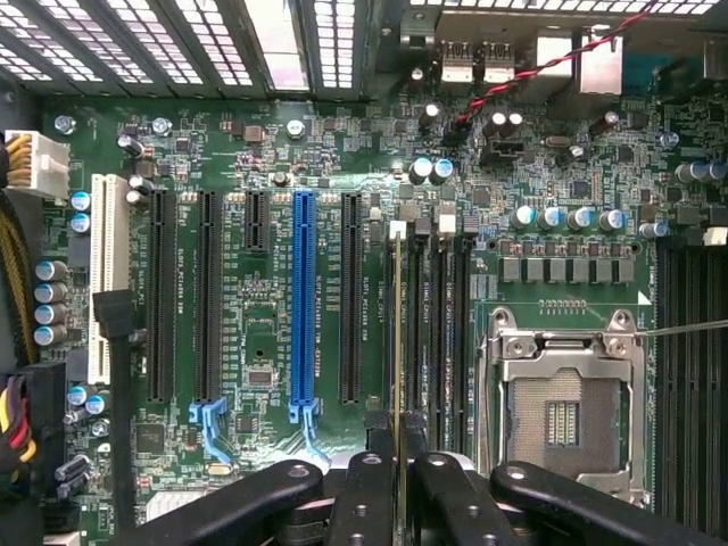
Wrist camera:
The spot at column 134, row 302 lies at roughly 0.194 metres from the camera.
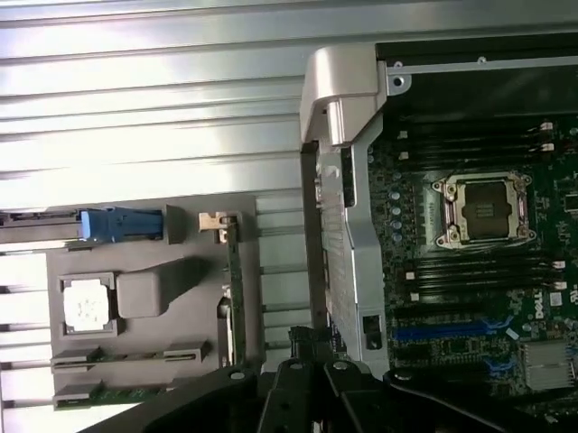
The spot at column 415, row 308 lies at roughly 0.354 metres from the camera.
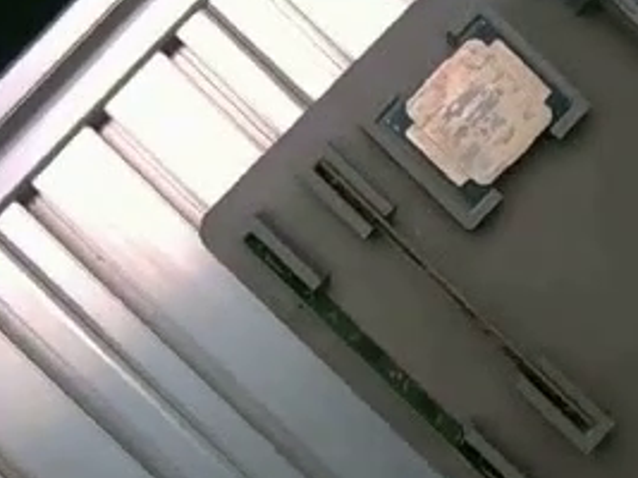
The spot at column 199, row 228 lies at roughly 0.364 metres from the camera.
